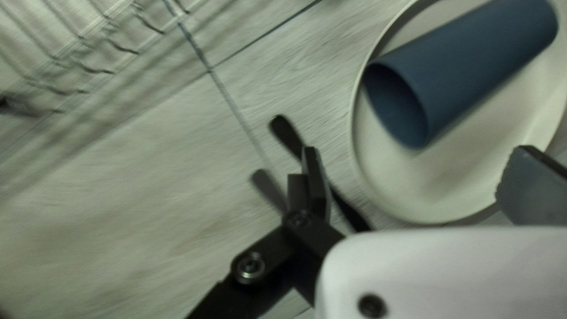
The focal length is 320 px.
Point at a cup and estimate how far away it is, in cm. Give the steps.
Location: (460, 64)
Endpoints: (436, 28), (488, 92)
Apparent size = sqrt((488 - 436)**2 + (92 - 28)**2) = 82 px
Actual size ~ 7.7 cm
Distance = focal length * actual size / apparent size = 320 * 7.7 / 82 = 30.0 cm
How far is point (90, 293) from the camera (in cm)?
34.1
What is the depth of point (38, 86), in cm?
27.2
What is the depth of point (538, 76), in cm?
35.8
